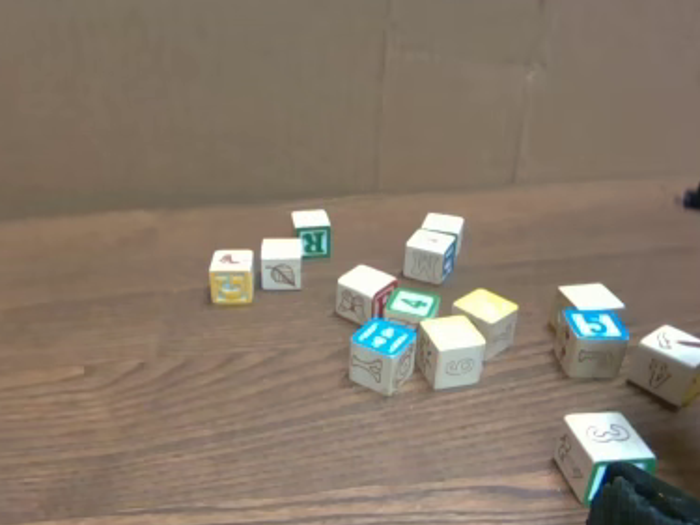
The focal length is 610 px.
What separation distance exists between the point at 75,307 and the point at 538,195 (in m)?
0.462

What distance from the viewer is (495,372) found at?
1.287 feet

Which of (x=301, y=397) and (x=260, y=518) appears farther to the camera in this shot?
(x=301, y=397)

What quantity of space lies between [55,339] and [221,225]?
0.692 feet

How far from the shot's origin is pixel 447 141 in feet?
2.095

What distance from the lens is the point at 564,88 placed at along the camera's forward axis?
638 millimetres

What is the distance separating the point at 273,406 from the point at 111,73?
0.378m

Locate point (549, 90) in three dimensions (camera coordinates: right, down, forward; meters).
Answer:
(0.194, -0.169, 0.636)

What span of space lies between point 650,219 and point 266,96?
0.377 meters

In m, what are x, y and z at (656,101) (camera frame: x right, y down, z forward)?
(0.305, -0.162, 0.663)

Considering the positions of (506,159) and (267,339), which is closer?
(267,339)

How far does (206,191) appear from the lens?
0.622 meters

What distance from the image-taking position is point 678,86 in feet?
2.164

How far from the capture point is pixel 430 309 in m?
0.397

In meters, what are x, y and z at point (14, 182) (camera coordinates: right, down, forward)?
(-0.346, -0.084, 0.586)

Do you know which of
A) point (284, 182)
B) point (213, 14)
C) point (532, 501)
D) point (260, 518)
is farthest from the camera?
point (284, 182)

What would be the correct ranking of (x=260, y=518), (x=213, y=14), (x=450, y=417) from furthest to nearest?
(x=213, y=14) > (x=450, y=417) > (x=260, y=518)

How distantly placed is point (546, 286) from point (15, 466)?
38.6 centimetres

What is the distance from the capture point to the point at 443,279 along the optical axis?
48.9 centimetres

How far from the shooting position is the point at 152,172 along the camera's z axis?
23.76 inches

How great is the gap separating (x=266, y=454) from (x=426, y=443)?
8.7 centimetres

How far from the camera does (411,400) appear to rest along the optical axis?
14.35 inches

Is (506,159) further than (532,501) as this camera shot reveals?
Yes
